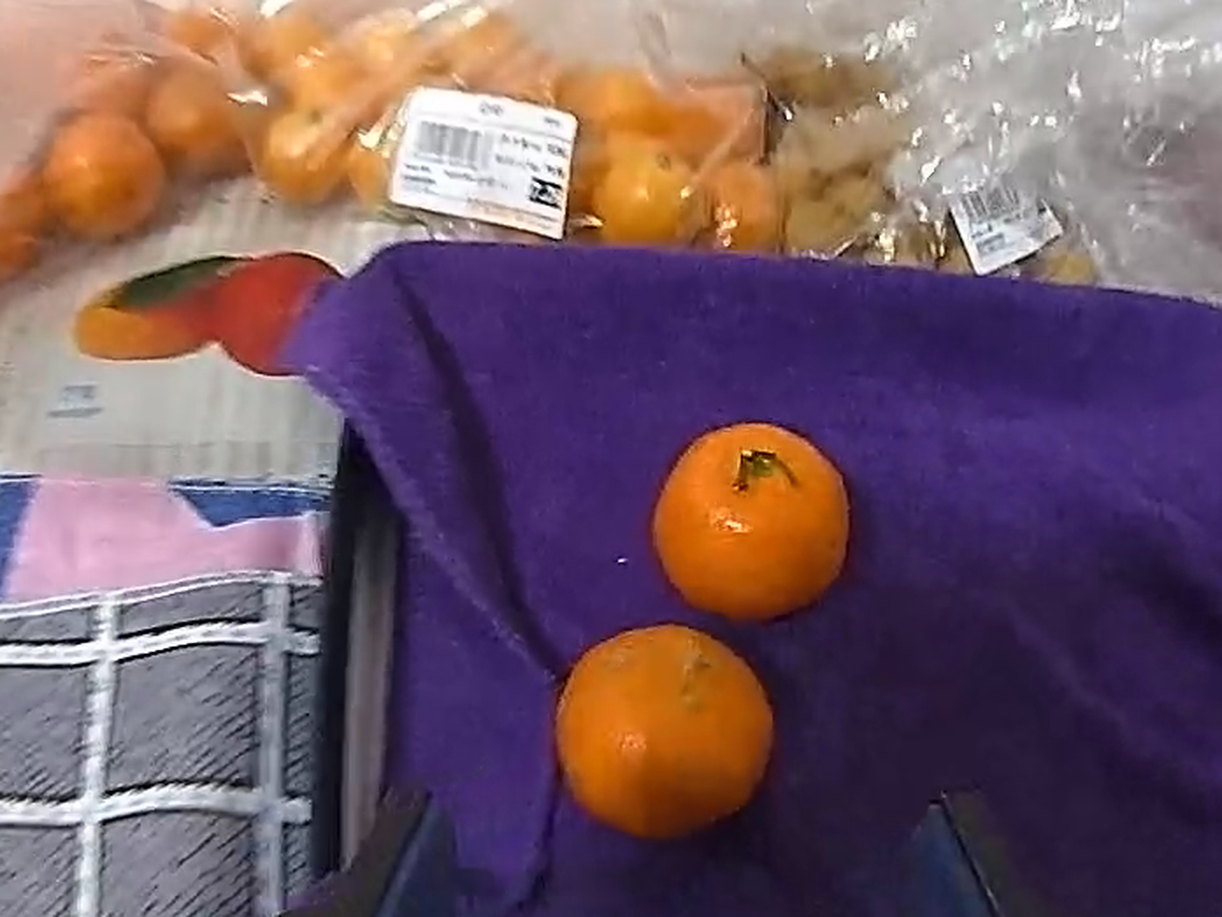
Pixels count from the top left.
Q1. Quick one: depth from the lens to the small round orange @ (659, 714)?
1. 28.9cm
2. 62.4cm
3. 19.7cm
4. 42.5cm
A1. 3

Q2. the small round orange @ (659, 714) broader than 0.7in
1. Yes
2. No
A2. 1

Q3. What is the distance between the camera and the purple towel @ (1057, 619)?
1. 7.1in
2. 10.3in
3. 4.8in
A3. 2

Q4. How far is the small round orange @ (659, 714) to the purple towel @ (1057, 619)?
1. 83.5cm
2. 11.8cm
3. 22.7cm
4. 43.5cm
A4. 2

